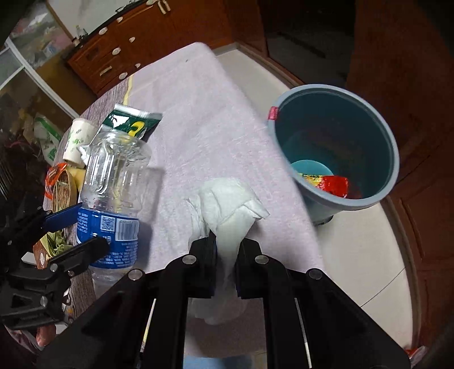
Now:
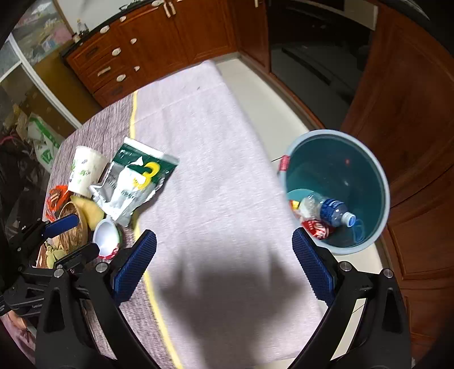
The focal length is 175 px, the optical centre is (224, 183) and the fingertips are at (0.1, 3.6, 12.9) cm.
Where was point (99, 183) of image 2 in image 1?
[88, 144]
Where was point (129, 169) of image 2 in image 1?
[116, 130]
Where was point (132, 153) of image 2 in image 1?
[121, 116]
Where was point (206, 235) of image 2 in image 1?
[182, 177]
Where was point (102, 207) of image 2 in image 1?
[89, 165]
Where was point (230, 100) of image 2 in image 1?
[215, 63]
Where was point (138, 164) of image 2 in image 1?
[125, 125]
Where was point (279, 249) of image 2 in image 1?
[264, 185]
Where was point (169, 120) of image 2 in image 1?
[158, 88]
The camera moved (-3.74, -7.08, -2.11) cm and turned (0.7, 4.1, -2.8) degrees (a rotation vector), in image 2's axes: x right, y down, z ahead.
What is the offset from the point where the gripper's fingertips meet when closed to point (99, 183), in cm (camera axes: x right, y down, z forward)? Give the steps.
Same point in image 1: (88, 144)
Lens distortion: too large to triangulate
Depth ≈ 21.5 cm
Right of the camera ≈ -19.0 cm
Down from the camera ≈ 0.1 cm
Offset = (right, down, depth) − fingertips = (-19.0, 0.1, 21.5) − (0.1, 3.6, 12.9) = (-19.1, -3.5, 8.6) cm
Between the fingers? no
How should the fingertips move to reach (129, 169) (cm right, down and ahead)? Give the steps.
Same point in image 1: (116, 130)
Lens distortion: too large to triangulate
Depth ≈ 23.9 cm
Right of the camera ≈ -14.6 cm
Down from the camera ≈ -2.1 cm
Offset = (right, down, depth) − fingertips = (-14.6, -2.1, 23.9) − (0.1, 3.6, 12.9) = (-14.7, -5.7, 11.0) cm
Between the fingers? no
